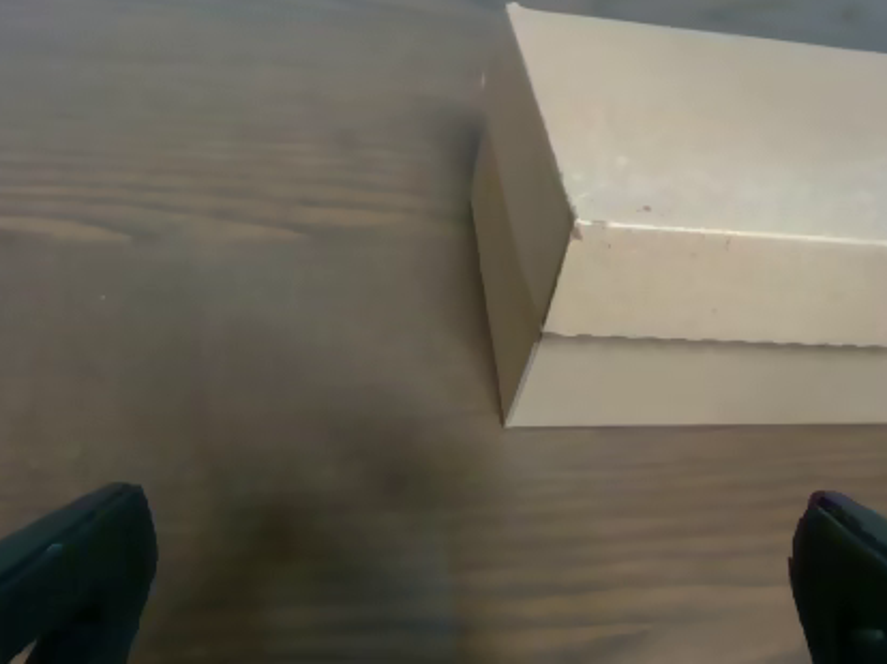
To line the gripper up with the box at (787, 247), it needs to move nine centimetres right.
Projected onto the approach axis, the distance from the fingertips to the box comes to eleven centimetres.
